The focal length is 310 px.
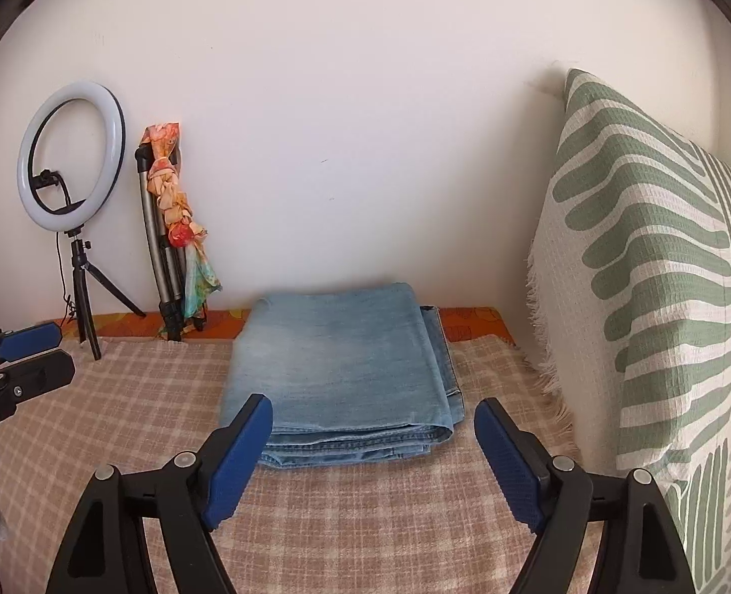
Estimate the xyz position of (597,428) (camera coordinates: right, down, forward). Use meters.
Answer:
(0.267, 0.148, 0.257)

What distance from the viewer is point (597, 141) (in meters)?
0.264

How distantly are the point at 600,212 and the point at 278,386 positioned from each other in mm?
424

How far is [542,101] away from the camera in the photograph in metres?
0.325

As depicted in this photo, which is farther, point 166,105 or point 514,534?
point 166,105

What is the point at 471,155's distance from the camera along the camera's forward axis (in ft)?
1.239

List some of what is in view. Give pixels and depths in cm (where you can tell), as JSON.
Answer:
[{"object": "checked blanket", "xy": [367, 528], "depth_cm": 21.8}, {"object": "colourful scarf", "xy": [176, 216], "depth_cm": 34.3}, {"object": "light blue denim pants", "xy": [342, 368], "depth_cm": 34.1}, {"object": "small tripod", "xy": [70, 157]}, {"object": "green-and-white patterned pillow", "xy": [658, 277]}]

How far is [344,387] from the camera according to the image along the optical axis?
316mm

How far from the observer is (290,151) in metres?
0.371

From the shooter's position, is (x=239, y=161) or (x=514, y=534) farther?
(x=239, y=161)

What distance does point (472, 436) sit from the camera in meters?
0.299

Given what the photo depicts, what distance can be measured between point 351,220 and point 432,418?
0.939 ft

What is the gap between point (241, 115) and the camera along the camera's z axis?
337 millimetres

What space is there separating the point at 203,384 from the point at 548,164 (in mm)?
584

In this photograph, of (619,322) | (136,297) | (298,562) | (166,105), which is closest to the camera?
(298,562)

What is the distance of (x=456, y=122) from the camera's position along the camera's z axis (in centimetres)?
35.3

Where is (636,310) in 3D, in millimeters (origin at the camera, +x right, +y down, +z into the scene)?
(277, 9, 226)
